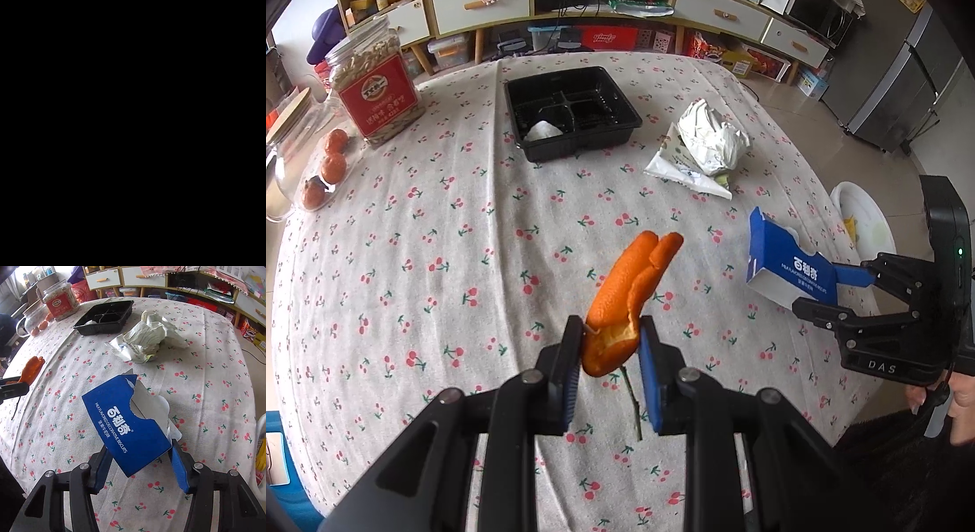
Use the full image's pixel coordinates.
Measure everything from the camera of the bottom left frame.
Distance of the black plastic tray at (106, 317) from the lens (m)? Looks like 0.241 metres.
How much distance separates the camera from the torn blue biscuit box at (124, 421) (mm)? It's roughly 107 millimetres from the lens.
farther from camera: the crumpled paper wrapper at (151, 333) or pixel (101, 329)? Looks like pixel (101, 329).
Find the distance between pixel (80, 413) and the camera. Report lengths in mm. It's about 168 millimetres away.
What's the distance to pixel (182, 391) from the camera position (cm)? Approximately 16.0 centimetres.
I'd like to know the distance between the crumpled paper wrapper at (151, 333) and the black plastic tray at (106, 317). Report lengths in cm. They're about 16.3 centimetres apart.
